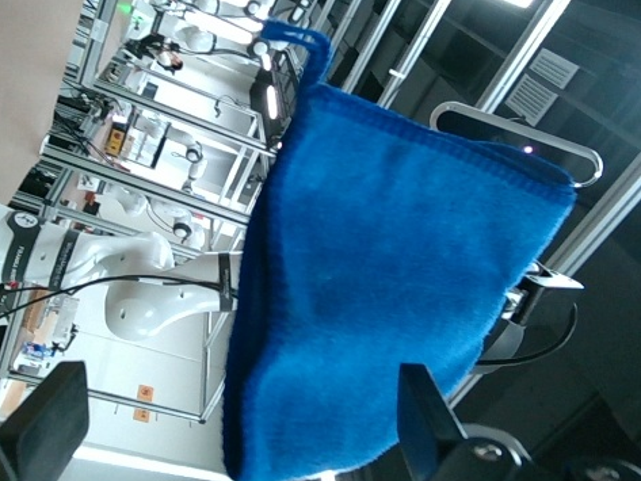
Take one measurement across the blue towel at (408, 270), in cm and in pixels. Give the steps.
True size ~ 11.3 cm
Endpoints: (244, 252), (515, 282)
Size in pixels = sqrt((515 - 244)**2 + (282 - 252)**2) = 273 px
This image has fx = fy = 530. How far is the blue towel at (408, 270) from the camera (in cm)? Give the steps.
Depth = focal length * true size / size in pixels = 530 * 11.3 / 273 = 21.9 cm
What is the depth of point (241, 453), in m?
0.201
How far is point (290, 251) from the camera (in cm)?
19.5
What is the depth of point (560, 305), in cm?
34.4
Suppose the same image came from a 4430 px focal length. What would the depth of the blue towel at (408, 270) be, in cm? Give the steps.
Depth = focal length * true size / size in pixels = 4430 * 11.3 / 273 = 183.4 cm
